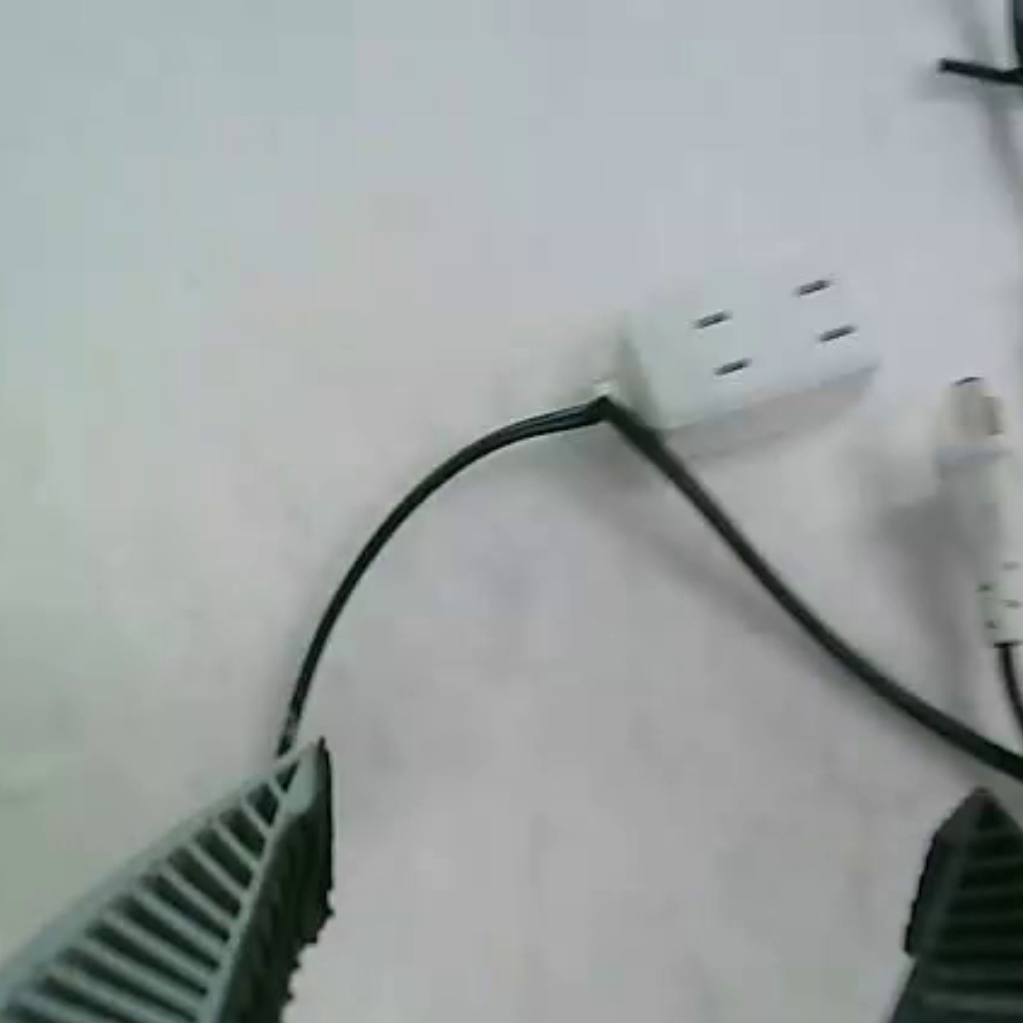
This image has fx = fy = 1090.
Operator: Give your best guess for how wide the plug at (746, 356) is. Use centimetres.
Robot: 3.5 centimeters
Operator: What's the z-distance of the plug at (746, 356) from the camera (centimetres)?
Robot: 22.7 centimeters
